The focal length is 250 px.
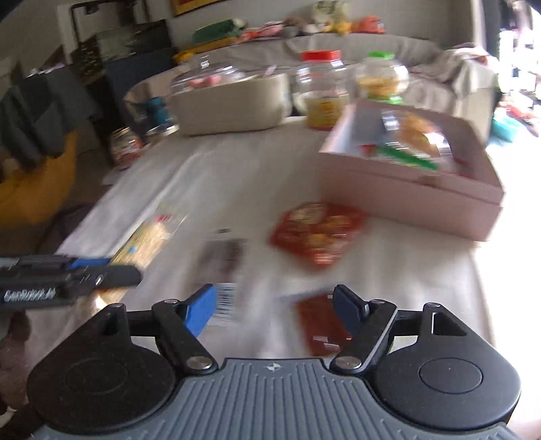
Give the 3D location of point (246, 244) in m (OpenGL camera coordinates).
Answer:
(-0.029, -0.015, -0.253)

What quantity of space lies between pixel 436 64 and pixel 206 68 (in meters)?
1.53

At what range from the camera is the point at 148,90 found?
5.086ft

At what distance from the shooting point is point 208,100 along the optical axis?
425 millimetres

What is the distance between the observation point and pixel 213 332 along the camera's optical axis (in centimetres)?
18.6

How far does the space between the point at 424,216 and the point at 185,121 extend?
47.3 centimetres

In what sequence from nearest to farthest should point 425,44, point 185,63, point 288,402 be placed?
point 288,402, point 425,44, point 185,63

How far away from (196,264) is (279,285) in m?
0.09

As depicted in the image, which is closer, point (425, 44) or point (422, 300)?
point (422, 300)

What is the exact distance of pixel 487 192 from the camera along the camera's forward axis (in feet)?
0.55

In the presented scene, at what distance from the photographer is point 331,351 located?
161mm

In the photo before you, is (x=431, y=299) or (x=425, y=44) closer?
(x=431, y=299)

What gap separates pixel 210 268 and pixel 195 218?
8.6cm

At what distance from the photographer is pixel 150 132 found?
2.012 ft

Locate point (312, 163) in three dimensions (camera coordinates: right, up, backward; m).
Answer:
(0.054, 0.092, -0.346)

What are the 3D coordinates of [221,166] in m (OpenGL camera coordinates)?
(-0.083, 0.098, -0.380)

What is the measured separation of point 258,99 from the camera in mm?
410

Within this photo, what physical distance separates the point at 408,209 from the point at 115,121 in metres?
2.18

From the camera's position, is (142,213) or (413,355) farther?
(142,213)

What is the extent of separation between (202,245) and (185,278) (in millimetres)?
44

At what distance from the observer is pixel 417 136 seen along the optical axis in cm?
23.8

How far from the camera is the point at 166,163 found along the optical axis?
1.396 ft

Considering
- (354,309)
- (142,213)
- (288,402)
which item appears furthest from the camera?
(142,213)
